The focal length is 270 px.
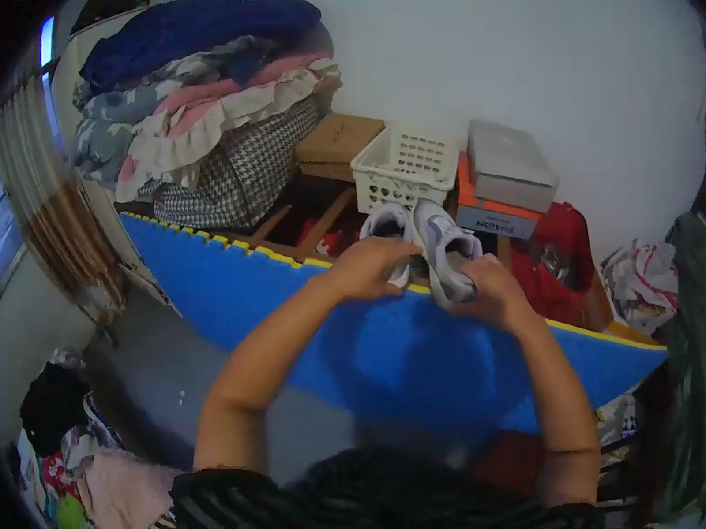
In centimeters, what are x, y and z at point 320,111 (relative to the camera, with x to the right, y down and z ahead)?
(-12.9, -56.6, 88.9)

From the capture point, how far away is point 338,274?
1.055ft

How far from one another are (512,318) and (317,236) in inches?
22.05

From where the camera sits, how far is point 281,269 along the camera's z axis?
574mm

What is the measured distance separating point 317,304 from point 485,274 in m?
0.21

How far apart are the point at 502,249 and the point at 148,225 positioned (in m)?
1.16

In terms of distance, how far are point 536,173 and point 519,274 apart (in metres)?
0.40

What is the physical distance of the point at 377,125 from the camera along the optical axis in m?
0.84

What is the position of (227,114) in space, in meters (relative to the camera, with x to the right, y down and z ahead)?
(-0.312, -0.368, 0.542)

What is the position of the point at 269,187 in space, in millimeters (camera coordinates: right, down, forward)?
(-234, -213, 711)

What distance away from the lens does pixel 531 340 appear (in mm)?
258

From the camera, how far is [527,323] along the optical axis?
0.27m

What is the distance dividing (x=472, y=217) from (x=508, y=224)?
0.11m

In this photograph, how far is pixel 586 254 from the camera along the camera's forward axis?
682 millimetres

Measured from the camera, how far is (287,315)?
0.999 ft

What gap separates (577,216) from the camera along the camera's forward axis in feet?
2.29

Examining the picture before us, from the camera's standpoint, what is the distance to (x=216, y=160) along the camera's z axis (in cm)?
57.5
